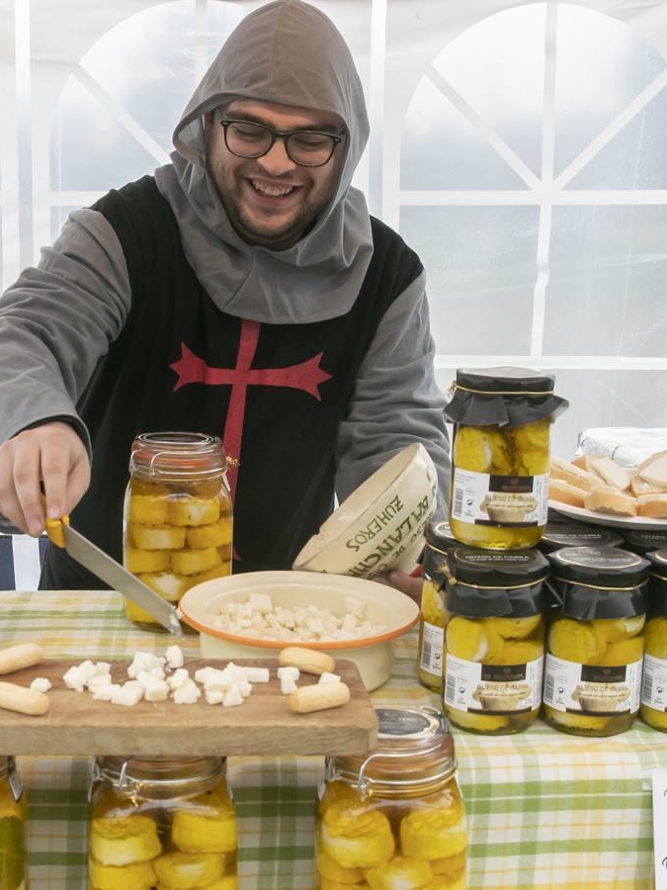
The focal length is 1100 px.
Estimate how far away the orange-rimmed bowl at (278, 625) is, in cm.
148.0
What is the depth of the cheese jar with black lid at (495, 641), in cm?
126.7
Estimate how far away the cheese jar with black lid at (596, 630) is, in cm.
126.1
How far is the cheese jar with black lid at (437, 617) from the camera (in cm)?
137.5
